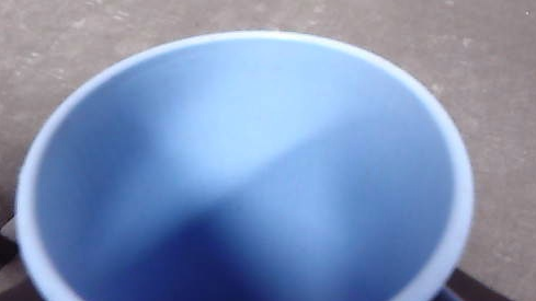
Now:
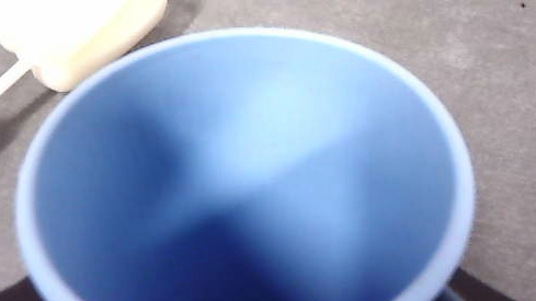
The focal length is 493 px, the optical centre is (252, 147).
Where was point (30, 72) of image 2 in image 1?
hidden
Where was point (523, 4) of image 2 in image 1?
hidden
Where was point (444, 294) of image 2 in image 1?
on the gripper
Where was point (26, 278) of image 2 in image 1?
on the gripper
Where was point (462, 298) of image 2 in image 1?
on the gripper
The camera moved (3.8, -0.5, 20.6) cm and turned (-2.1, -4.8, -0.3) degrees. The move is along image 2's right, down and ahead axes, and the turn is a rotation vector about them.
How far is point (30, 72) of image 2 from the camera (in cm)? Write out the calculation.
Match in image 1: hidden, so can't triangulate
Depth ≈ 25.3 cm
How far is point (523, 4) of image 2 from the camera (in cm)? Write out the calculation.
Match in image 1: hidden, so can't triangulate
Depth ≈ 26.5 cm
